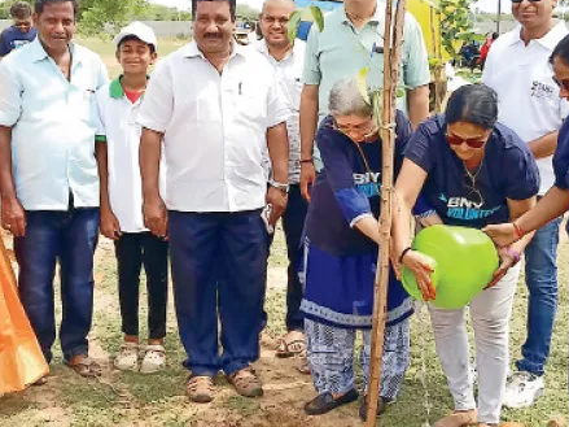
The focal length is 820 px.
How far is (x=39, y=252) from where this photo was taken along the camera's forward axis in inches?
162

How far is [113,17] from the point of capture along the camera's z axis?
22.3 metres

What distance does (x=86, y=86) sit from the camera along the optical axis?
165 inches

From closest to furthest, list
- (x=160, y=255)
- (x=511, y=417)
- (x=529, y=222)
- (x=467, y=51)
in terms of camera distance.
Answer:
(x=529, y=222)
(x=511, y=417)
(x=160, y=255)
(x=467, y=51)

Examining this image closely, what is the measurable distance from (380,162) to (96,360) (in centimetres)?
211

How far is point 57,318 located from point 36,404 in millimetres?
1314

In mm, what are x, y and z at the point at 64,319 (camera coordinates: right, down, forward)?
(-1161, 561, 4417)

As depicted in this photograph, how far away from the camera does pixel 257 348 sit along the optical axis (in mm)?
4295

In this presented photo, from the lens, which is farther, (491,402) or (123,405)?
(123,405)

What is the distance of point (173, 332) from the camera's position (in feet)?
16.7

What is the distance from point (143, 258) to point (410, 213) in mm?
1873

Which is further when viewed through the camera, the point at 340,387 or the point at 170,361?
the point at 170,361

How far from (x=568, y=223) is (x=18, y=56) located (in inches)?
105

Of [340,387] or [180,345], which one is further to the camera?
[180,345]

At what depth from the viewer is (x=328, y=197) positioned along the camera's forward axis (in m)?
3.57

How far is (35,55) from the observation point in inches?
159

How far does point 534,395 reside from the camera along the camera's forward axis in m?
3.89

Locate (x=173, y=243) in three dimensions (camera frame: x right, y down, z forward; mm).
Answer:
(-537, 144, 4009)

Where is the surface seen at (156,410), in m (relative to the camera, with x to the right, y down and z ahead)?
(-0.61, 0.94, 3.97)

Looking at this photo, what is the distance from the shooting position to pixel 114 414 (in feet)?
12.9

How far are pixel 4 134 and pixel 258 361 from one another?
5.85ft

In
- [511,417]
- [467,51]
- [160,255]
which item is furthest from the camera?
[467,51]

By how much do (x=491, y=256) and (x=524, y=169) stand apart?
38 cm
